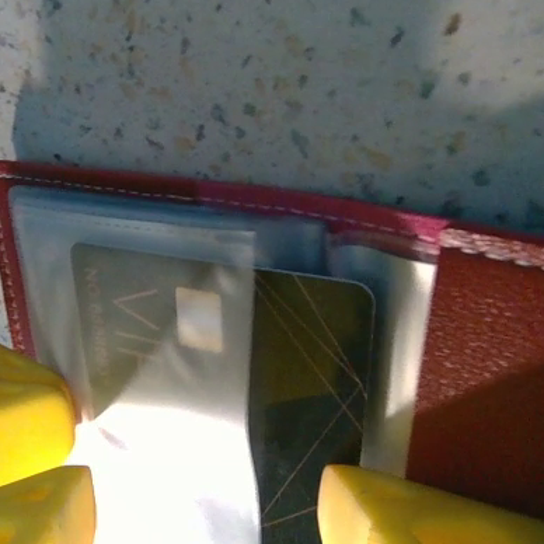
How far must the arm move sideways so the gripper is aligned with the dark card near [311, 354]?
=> Roughly 1.5 cm right.
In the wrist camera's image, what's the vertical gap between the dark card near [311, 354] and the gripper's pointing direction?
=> Go 2.7 cm up.
